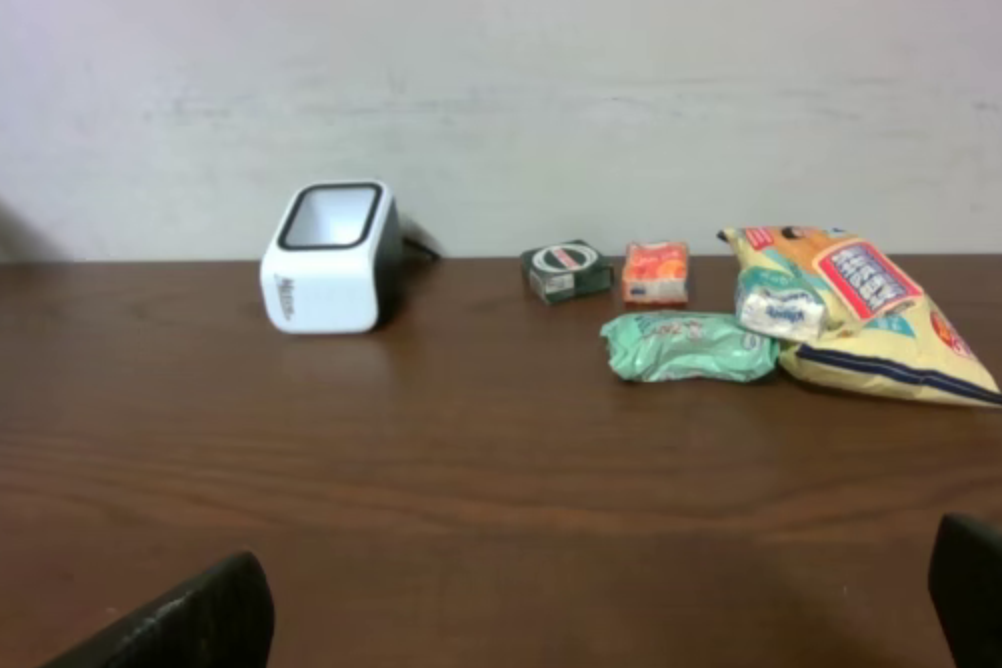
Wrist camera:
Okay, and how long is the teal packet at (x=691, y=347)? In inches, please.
4.2 inches end to end.
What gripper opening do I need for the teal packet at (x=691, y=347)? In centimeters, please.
Maybe 4.1 centimeters.
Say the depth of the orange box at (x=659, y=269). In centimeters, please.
The depth is 50.3 centimeters.
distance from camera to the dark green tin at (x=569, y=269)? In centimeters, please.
It's about 52.1 centimeters away.
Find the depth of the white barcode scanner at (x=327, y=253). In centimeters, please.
Maybe 47.6 centimeters.
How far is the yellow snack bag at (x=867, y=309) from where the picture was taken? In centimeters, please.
The depth is 41.1 centimeters.
